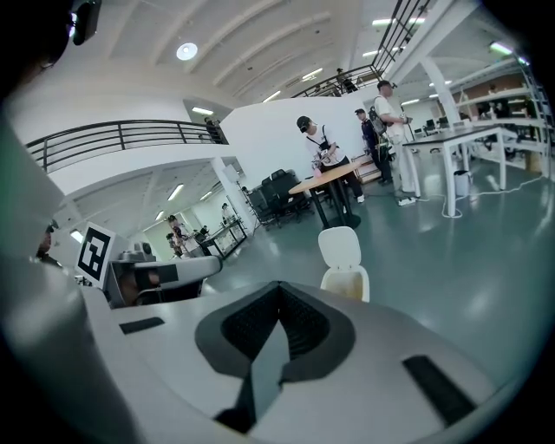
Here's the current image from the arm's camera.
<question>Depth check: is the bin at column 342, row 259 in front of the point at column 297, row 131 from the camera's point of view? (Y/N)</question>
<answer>Y.</answer>
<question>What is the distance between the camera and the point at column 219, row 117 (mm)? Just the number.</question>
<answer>5022</answer>
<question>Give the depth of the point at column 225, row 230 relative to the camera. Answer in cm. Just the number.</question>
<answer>290.3</answer>
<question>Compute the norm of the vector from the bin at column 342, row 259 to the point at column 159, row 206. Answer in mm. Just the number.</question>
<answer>6486</answer>
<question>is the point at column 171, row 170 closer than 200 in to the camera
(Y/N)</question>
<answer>Y.</answer>
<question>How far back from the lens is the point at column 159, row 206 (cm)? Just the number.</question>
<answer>428.3</answer>
